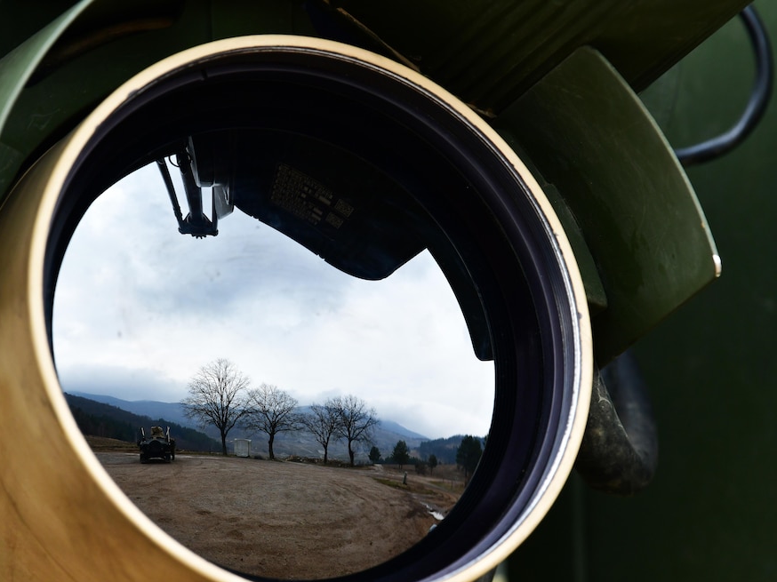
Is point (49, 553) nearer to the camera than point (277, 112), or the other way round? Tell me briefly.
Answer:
Should be point (49, 553).
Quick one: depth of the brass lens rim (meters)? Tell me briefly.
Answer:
Roughly 0.413 meters from the viewpoint.
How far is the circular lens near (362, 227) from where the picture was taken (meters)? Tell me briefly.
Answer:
About 0.420 meters.
